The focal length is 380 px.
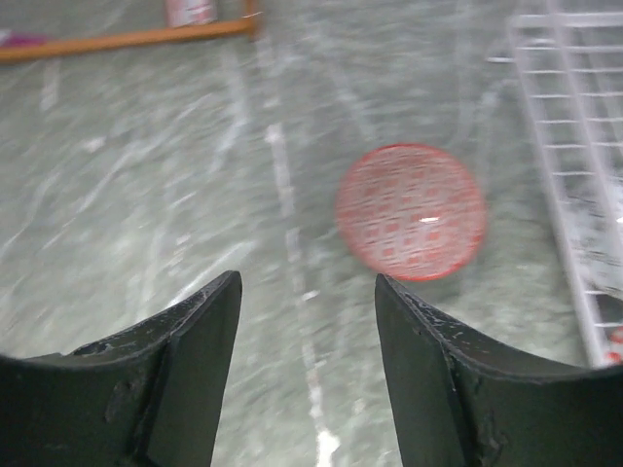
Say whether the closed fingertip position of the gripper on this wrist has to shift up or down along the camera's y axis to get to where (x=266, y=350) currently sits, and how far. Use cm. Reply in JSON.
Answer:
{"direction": "down", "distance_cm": 8.1}

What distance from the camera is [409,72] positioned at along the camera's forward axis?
40.7 cm

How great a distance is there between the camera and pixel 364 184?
13.48 inches

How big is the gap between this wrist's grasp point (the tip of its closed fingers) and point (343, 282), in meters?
0.201

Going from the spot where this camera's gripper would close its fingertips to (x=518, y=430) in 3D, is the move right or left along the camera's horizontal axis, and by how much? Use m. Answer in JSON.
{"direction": "right", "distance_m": 0.026}

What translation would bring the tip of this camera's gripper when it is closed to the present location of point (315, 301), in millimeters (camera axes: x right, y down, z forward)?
(4, 39, 193)

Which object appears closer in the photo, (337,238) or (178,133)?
(337,238)

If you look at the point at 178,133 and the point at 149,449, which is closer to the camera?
the point at 149,449

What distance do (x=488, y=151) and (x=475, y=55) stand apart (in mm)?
116

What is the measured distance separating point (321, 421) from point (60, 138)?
365mm

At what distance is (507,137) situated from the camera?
1.283 ft

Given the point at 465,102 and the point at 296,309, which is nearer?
the point at 296,309

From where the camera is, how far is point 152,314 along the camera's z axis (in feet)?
1.099

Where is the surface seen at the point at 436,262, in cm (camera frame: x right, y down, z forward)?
(10.6, 2.2, 31.9)

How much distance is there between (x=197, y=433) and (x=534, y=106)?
437 mm

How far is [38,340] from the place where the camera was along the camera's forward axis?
326 millimetres

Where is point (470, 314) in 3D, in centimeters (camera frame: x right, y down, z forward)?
(14.5, 7.1, 34.3)

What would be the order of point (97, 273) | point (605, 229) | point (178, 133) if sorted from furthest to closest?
point (178, 133)
point (97, 273)
point (605, 229)

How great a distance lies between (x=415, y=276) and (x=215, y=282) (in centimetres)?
21.2

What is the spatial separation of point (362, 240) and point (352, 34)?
0.784 ft

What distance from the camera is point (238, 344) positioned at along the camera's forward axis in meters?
0.331

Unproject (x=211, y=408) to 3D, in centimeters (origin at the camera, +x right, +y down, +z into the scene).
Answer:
(-3.0, 5.2, 11.3)

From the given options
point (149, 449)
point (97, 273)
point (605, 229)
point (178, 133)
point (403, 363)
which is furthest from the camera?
point (178, 133)

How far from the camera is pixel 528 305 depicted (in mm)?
347

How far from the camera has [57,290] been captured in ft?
1.107

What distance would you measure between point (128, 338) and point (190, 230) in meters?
0.281

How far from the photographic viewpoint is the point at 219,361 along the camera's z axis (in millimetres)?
121
